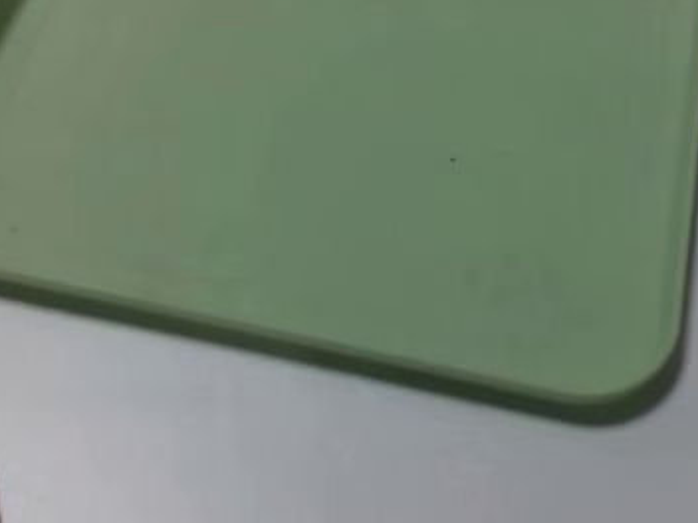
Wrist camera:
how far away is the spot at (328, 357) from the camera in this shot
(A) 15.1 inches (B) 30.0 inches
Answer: (A) 15.1 inches
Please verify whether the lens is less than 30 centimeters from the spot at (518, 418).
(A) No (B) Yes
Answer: (A) No
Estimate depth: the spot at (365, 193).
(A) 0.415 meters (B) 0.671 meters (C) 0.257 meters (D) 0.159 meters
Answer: (A) 0.415 meters
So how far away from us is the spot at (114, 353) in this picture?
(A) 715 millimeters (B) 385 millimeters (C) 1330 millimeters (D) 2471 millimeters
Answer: (B) 385 millimeters
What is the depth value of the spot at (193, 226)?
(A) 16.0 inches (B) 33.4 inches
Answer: (A) 16.0 inches
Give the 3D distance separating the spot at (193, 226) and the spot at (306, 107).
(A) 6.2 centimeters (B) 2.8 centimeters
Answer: (A) 6.2 centimeters
